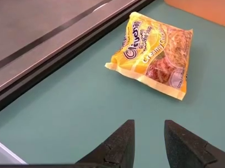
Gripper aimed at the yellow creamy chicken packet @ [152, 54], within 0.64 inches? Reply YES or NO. NO
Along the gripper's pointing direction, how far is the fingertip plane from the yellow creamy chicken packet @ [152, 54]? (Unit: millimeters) 169 millimeters
